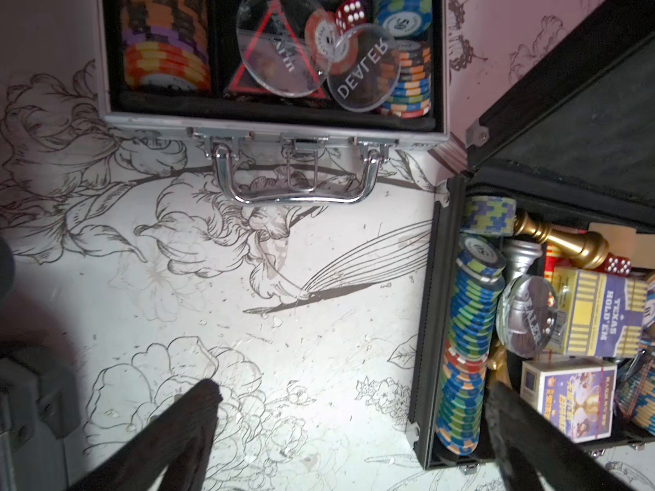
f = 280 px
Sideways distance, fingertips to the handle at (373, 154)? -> Right: 1.3 cm
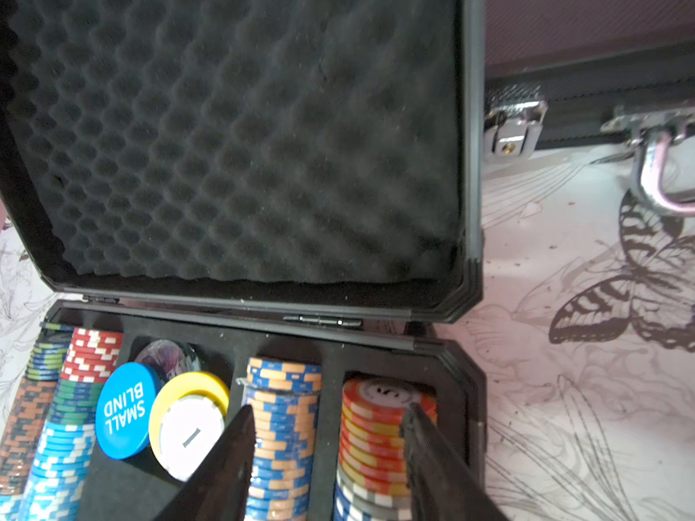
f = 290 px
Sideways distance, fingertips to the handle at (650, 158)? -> Right: 14.5 cm
